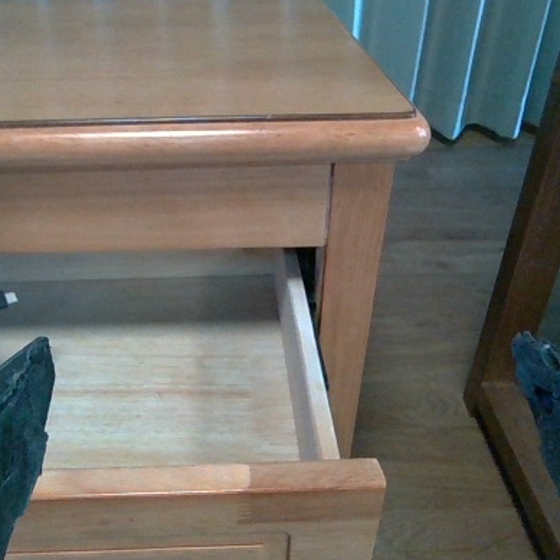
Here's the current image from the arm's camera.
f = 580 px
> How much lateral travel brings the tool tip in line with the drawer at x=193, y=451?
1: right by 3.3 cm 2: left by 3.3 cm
2: left by 3.3 cm
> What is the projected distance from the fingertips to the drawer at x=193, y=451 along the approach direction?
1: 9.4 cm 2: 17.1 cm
2: 17.1 cm
